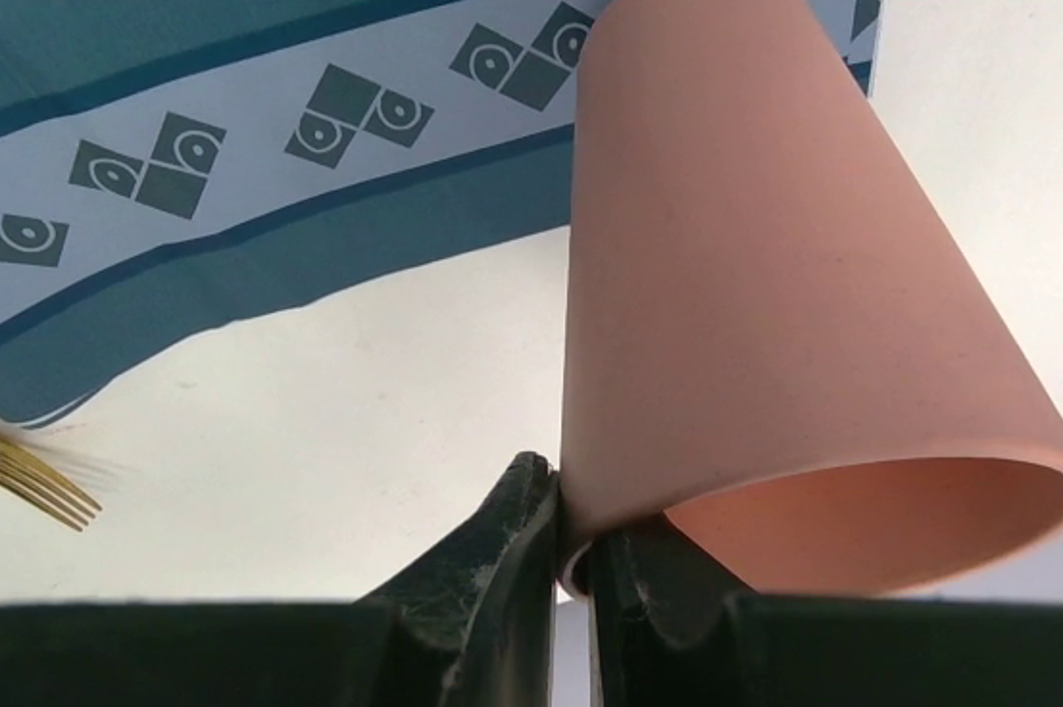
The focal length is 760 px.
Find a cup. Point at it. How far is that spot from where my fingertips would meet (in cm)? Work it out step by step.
Where the fingertips would meet: at (574, 463), depth ≈ 14.9 cm
Cup: at (746, 279), depth ≈ 10.7 cm
Ahead = object depth - fingertip depth = 10.7 - 14.9 = -4.2 cm
Right of the fingertips ≈ 2.5 cm
Down from the fingertips ≈ -3.1 cm
Total distance = √(ahead² + right² + down²) = √((-4.2)² + 2.5² + (-3.1)²) = 5.8 cm
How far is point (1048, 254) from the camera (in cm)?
33.9
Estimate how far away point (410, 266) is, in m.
0.25
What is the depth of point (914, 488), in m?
0.15
